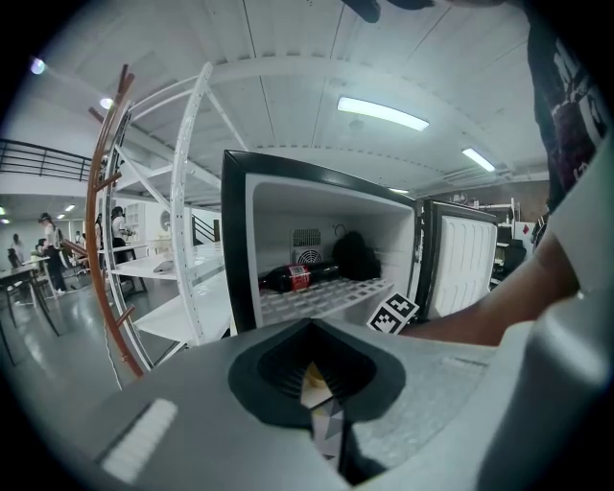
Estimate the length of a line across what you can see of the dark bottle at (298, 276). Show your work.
True span: about 5.4 cm
Edges: (297, 265), (300, 289)
Apparent span = sqrt((300 - 297)^2 + (289 - 265)^2) = 24 px
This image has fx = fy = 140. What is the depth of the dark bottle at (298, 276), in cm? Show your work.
Distance from the camera = focal length * true span / apparent span = 140 * 5.4 / 24 = 31.5 cm
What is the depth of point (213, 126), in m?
0.66
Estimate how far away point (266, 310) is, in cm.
24.6
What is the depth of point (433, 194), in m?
3.76
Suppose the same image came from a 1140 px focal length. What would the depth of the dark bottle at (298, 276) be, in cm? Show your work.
Distance from the camera = focal length * true span / apparent span = 1140 * 5.4 / 24 = 256.5 cm
